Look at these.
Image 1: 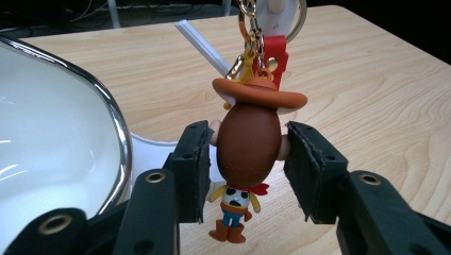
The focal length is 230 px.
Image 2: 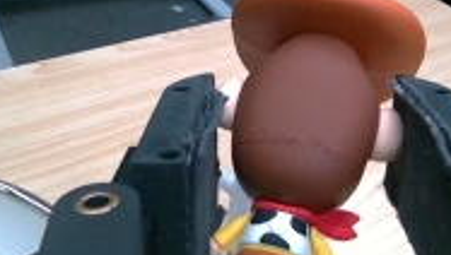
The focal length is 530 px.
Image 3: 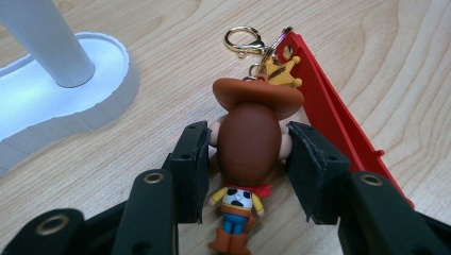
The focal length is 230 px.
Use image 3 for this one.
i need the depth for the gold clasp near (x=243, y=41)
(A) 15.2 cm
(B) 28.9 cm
(A) 15.2 cm
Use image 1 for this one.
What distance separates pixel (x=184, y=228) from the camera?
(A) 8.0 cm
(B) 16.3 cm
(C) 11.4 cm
(B) 16.3 cm
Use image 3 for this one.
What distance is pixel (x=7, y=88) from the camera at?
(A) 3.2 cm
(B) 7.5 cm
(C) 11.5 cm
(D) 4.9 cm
(C) 11.5 cm
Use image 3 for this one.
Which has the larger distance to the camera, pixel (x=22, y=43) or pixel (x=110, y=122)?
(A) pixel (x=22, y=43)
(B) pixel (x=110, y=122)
(B) pixel (x=110, y=122)
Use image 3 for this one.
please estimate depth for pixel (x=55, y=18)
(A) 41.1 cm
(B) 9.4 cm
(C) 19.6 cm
(B) 9.4 cm
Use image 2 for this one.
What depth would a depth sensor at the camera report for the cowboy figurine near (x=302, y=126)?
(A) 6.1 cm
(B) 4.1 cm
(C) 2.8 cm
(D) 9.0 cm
(D) 9.0 cm
